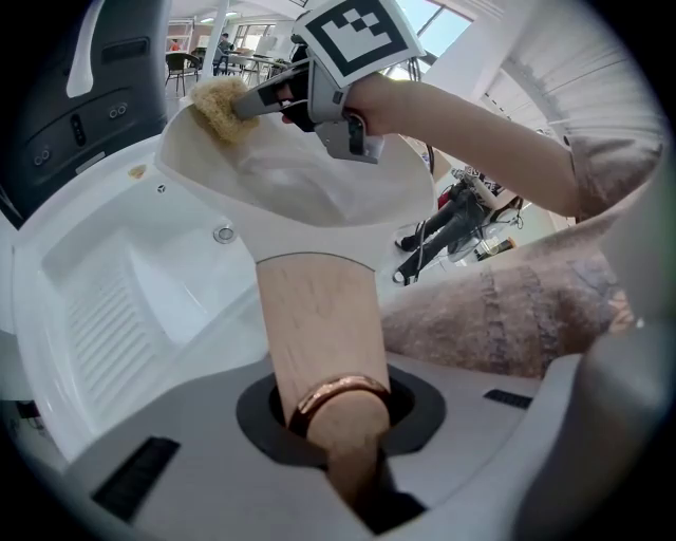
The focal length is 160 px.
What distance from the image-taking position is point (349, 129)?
116 mm

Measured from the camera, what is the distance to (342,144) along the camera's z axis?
0.434ft

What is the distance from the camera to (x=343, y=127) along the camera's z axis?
11.6 centimetres

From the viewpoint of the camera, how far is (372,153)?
13.6cm
